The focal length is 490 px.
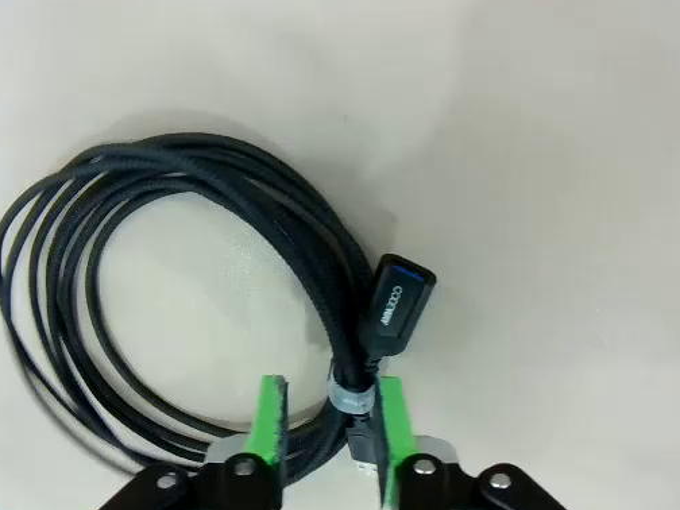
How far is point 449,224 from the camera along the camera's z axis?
0.508 ft

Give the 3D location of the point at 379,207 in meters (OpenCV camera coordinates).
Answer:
(0.013, -0.015, 0.156)

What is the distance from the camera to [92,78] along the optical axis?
148mm

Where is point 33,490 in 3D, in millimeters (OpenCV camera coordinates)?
(-209, 159, 260)

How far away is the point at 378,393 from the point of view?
0.137 meters

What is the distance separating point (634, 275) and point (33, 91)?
0.230 meters

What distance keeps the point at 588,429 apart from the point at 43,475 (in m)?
0.310

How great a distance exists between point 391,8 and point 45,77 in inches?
4.90

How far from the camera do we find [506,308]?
16.4 centimetres

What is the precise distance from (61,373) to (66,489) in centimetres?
11.7

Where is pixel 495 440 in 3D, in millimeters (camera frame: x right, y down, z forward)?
(66, 77, 188)

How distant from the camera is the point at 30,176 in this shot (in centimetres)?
16.6

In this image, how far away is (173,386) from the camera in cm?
19.8

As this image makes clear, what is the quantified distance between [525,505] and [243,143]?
0.410 ft

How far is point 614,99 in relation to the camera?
13.1 centimetres

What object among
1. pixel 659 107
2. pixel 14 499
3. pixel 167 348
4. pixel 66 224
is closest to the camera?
pixel 659 107

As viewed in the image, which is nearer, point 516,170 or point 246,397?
point 516,170

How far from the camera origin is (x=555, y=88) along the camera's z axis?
133 mm

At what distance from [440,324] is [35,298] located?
0.169 m

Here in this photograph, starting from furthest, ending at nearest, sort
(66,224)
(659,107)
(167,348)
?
(167,348)
(66,224)
(659,107)

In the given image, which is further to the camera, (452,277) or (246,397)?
(246,397)

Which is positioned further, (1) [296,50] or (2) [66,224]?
(2) [66,224]

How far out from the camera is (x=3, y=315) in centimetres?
18.9
